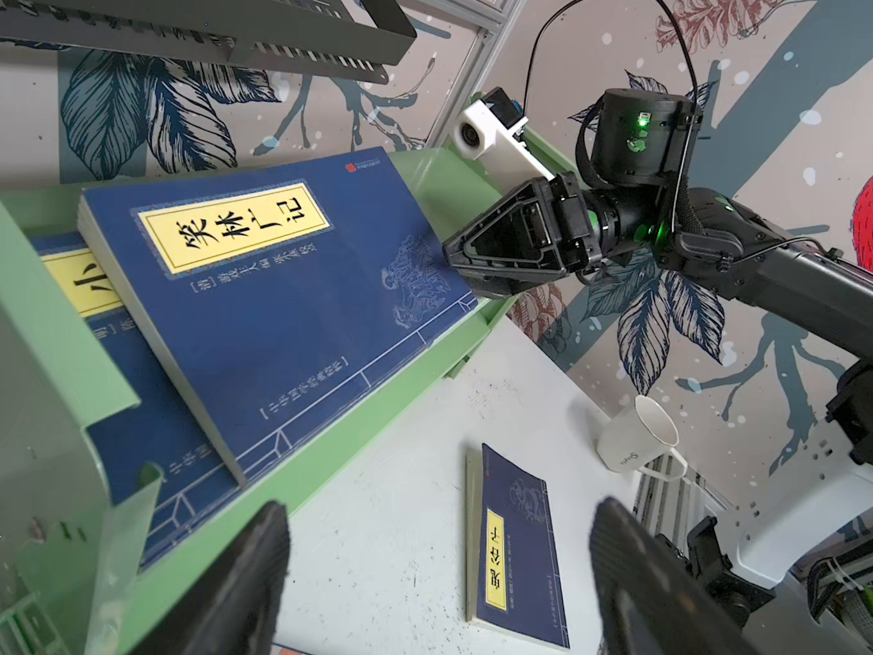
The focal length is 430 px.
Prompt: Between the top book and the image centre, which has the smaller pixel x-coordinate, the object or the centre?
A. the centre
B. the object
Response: B. the object

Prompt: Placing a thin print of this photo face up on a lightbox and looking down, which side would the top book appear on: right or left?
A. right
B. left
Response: B. left

